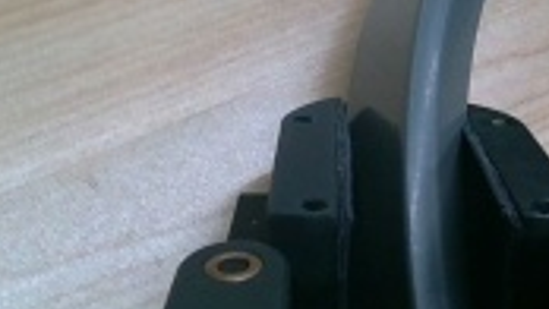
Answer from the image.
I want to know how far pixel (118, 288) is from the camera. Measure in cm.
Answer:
10.1cm
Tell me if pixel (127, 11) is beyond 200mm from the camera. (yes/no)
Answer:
no
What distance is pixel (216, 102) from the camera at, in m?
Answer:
0.116m
